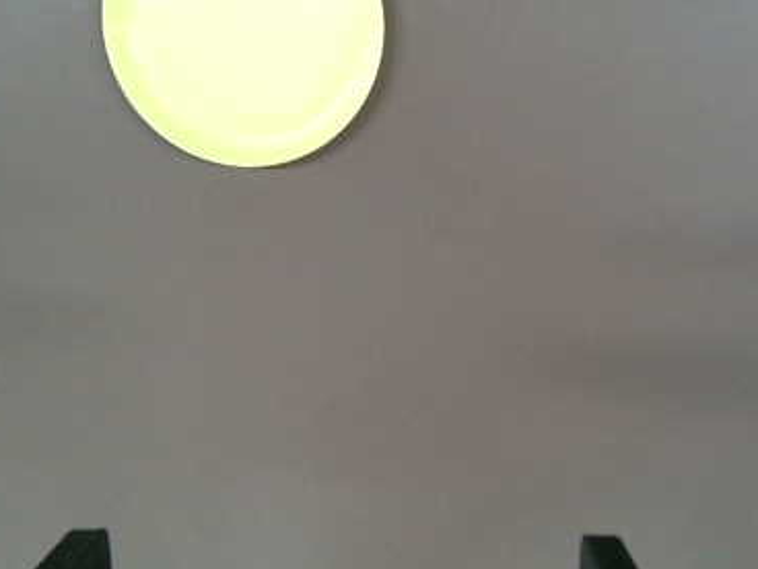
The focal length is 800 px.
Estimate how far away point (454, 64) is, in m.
0.540
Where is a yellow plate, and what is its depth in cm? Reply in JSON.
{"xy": [244, 3], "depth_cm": 52.8}
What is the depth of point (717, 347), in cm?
59.2
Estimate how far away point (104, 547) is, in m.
0.147
